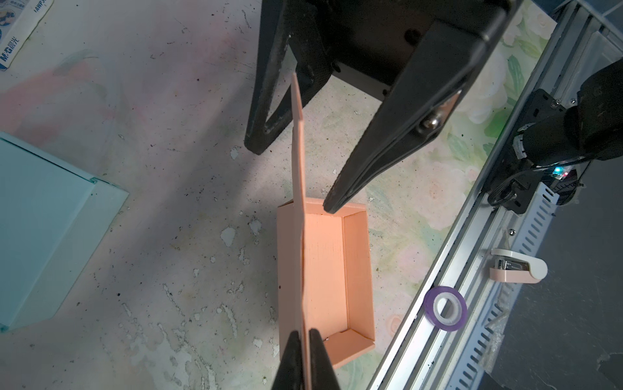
Who's closer to the camera, the point at (405, 90) or the point at (178, 173)?

point at (405, 90)

Next, the distance between the point at (199, 15) and the point at (178, 173). Give it in inches. Roughly is fine.

8

please estimate depth for the point at (194, 16)
Give it in inches. Roughly is fine.

12

Roughly how much farther back than the point at (80, 330) is the point at (459, 321), in inches? Roughly is fine.

2

Estimate the distance from the camera to the point at (272, 229). Give it in inches. Roughly is fine.

11

From the camera, how far is the point at (199, 15), in inches? Roughly is fine.

12

How far off is the point at (459, 321) from the point at (405, 90), in inches? Roughly is fine.

13

